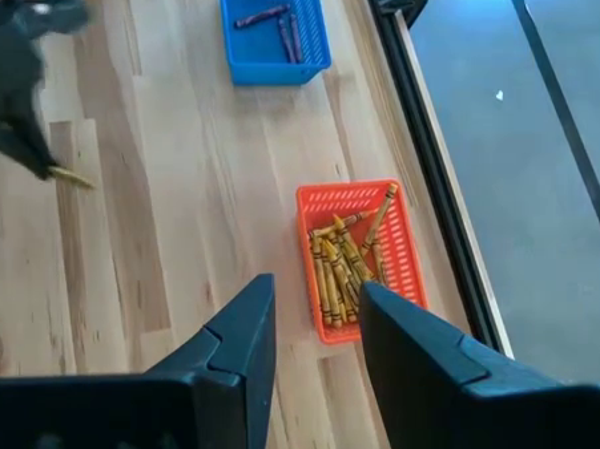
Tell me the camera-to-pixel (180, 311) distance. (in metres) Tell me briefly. From where the picture was taken, pixel (180, 311) is about 0.42 metres away.
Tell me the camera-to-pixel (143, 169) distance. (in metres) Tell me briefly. From where the picture was taken, pixel (143, 169) is about 0.45 metres away.
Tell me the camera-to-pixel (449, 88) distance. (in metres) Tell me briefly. From where the picture was taken, pixel (449, 88) is about 1.74 metres away.
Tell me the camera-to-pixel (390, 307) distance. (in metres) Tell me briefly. From where the picture was taken, pixel (390, 307) is about 0.09 metres away.
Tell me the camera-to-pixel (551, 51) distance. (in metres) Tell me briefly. From where the picture was taken, pixel (551, 51) is about 1.95 metres away.
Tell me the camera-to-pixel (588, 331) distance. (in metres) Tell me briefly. From where the picture was taken, pixel (588, 331) is about 1.60 metres away.
